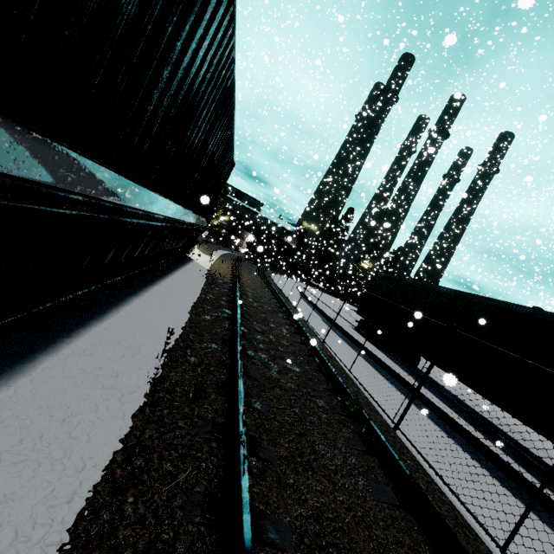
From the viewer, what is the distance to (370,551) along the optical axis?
2.17 metres

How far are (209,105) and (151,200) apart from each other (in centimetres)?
200

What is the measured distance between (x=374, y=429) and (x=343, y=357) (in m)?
4.84

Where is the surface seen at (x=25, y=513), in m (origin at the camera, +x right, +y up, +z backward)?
(-1.27, -1.20, -1.40)

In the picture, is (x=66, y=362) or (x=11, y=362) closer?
(x=11, y=362)

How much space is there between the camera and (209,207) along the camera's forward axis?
32.6 ft

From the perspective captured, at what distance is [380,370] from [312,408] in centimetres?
827

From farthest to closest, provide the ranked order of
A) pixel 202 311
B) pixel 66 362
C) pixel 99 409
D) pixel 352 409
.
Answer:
pixel 202 311 → pixel 352 409 → pixel 66 362 → pixel 99 409

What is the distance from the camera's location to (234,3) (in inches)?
125

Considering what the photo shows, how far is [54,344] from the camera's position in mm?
2504

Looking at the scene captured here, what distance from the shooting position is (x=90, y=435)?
196 cm

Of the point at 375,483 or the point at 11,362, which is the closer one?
the point at 11,362

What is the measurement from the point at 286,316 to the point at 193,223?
4332 millimetres

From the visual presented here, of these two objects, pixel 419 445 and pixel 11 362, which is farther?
pixel 419 445

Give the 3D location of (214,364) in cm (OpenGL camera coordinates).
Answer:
(-85, -118, -373)

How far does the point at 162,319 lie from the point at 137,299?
535 mm

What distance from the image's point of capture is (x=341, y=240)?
6569 cm

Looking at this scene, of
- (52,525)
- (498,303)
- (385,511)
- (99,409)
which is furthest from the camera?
(498,303)

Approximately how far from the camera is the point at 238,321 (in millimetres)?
5414

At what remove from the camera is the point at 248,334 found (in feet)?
18.7

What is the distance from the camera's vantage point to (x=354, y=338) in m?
13.0

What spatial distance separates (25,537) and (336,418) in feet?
11.6

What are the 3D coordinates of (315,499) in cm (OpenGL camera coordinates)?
(33, -193, -239)
